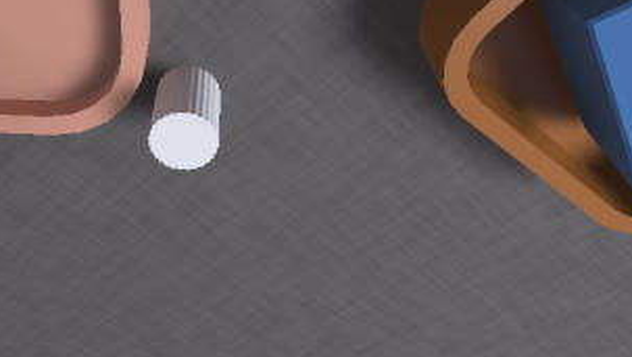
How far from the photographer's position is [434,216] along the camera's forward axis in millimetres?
244

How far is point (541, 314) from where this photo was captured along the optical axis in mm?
285

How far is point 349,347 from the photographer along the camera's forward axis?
28.9 centimetres

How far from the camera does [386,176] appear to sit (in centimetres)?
23.0

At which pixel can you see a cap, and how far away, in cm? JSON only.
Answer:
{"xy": [186, 117], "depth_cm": 17.4}

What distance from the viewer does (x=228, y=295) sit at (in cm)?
26.1

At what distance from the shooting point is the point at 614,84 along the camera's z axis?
0.547 ft
